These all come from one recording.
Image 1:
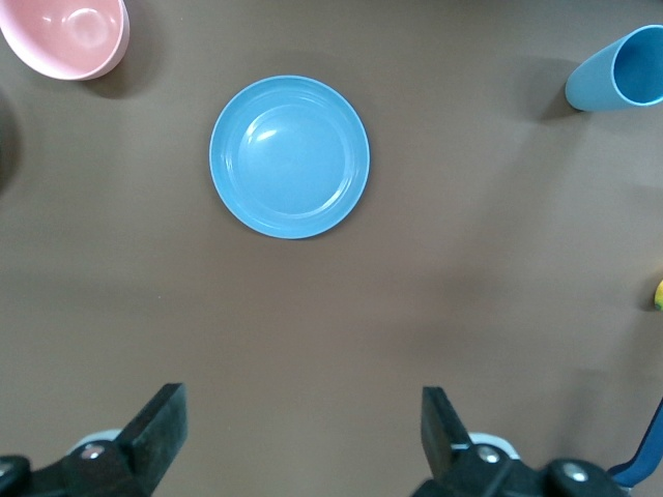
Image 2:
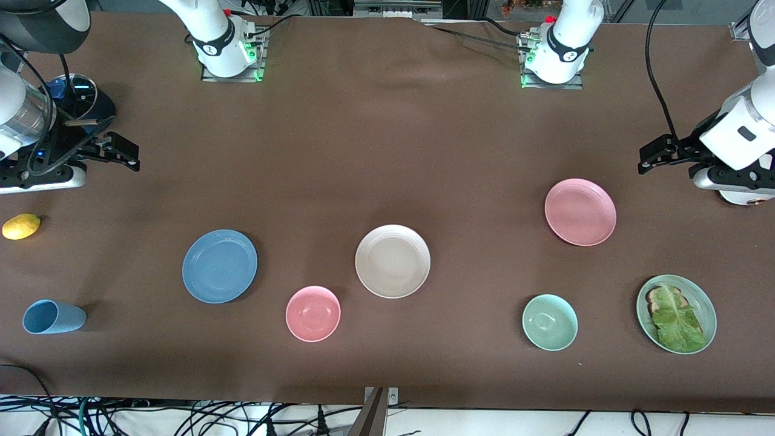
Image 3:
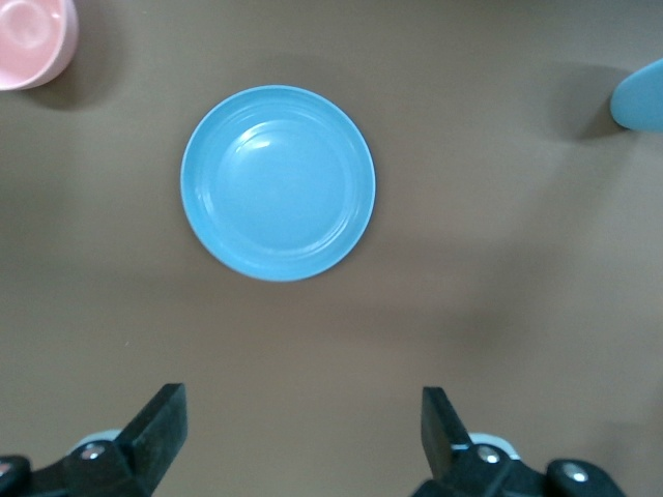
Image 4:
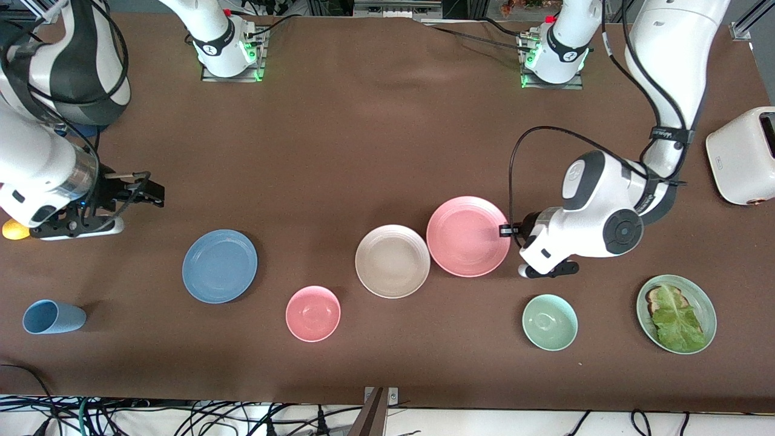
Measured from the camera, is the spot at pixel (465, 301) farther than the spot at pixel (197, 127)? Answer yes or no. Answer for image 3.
yes
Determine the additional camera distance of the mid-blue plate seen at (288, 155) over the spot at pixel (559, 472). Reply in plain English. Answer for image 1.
Approximately 0.419m.
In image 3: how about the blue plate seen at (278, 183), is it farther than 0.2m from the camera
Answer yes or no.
yes
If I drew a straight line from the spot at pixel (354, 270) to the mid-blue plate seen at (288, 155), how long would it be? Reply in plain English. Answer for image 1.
It's about 0.176m.
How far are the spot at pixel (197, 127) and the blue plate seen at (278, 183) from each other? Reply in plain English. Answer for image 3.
It's about 0.097m.
